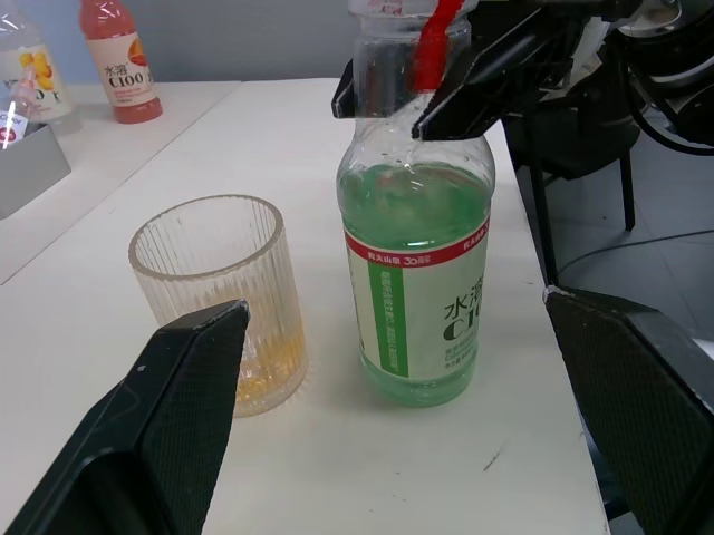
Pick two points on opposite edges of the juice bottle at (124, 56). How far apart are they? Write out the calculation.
Real size ≈ 5.9 cm
Edge pixels: (97, 66), (143, 51)
Size in the image = √((143 - 97)² + (66 - 51)²) = 48 px
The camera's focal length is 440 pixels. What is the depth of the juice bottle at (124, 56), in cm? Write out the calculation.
Depth = focal length · real size / size in the image = 440 · 5.9 / 48 = 54.1 cm
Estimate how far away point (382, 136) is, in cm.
15.5
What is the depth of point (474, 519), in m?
0.18
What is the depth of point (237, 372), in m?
0.09
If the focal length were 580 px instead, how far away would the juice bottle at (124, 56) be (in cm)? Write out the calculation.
Depth = focal length · real size / size in the image = 580 · 5.9 / 48 = 71.3 cm
